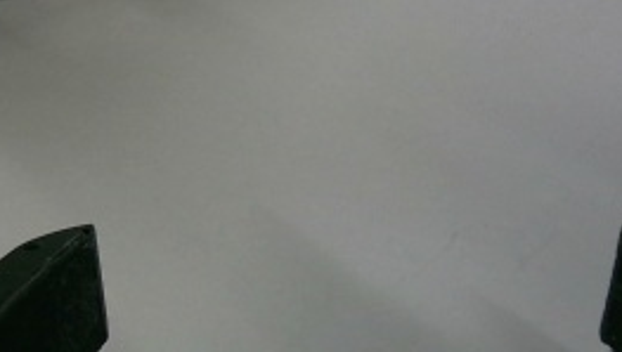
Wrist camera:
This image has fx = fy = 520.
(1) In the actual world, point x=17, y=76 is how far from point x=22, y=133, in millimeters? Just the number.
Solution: 40
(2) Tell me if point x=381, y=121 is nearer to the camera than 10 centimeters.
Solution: No.
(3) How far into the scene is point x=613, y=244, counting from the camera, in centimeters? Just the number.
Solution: 12.9
